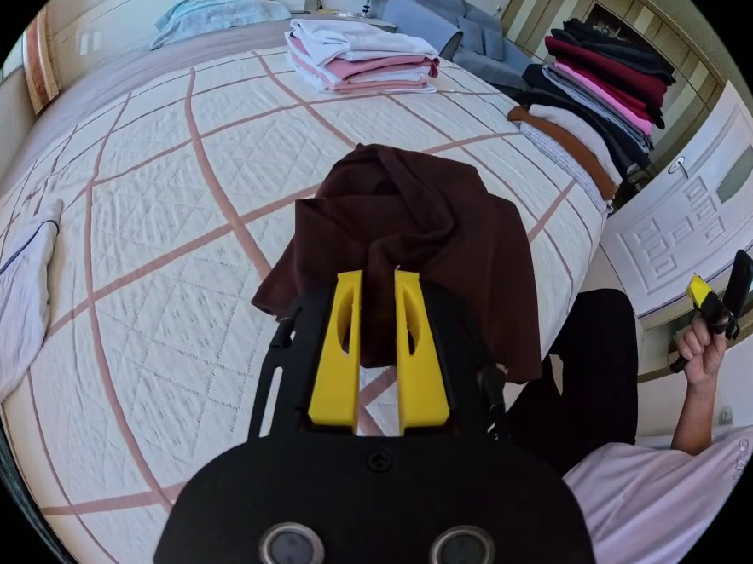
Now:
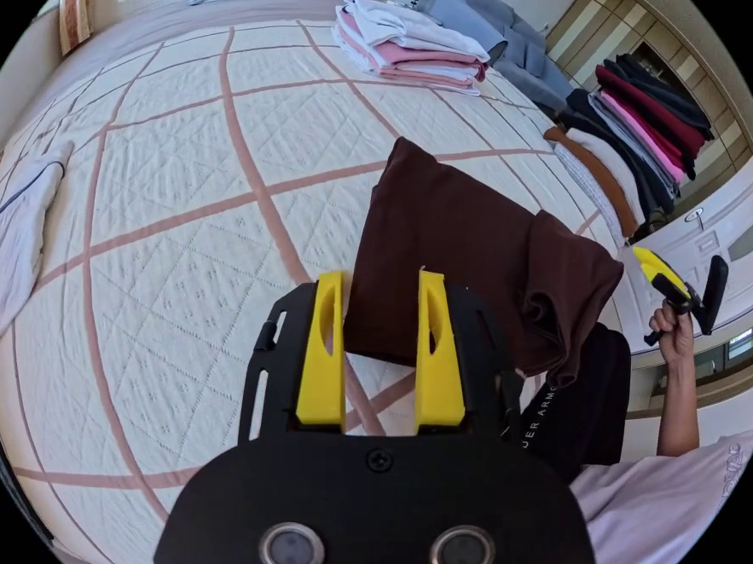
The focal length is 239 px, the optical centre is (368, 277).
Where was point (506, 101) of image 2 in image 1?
[465, 91]
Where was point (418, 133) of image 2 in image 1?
[376, 140]
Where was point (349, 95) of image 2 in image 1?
[307, 118]
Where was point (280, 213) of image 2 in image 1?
[255, 238]
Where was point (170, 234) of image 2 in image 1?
[162, 271]
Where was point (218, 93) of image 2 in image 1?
[187, 136]
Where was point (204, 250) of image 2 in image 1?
[192, 280]
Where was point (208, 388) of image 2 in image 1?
[209, 400]
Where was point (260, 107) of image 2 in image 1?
[226, 144]
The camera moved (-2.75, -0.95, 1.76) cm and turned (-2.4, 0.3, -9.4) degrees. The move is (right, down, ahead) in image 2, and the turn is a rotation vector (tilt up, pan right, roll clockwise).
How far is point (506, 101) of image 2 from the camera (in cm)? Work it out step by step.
In image 1: (465, 91)
Lens distortion: too large to triangulate
Estimated depth ≈ 54.0 cm
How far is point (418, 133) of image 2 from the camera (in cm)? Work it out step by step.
In image 1: (376, 140)
Lens distortion: too large to triangulate
Estimated depth ≈ 31.0 cm
